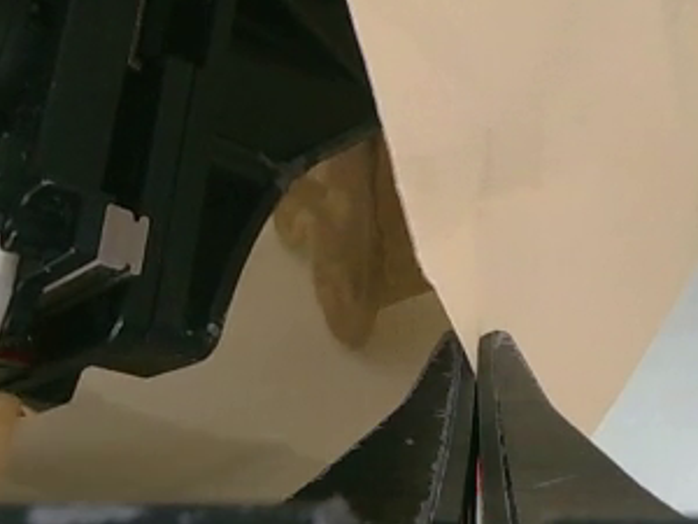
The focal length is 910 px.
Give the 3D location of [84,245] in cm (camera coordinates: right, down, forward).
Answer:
(-4.0, -0.3, 14.9)

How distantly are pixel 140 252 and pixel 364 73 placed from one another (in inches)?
2.83

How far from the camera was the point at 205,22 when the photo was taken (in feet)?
0.555

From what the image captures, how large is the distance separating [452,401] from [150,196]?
0.071 m

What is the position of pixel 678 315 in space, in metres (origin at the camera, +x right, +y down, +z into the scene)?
(0.142, 0.023, 0.379)

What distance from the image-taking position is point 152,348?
0.160 m

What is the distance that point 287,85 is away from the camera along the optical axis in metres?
0.188

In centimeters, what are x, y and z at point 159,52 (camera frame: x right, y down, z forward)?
(-3.3, -3.8, 16.9)

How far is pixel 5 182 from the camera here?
0.509 ft

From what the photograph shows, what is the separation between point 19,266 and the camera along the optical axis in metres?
0.155

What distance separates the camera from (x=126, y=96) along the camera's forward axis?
0.167 meters

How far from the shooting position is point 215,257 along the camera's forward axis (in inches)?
6.63

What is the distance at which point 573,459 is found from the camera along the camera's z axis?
8.9 cm

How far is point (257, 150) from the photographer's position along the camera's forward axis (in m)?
0.179
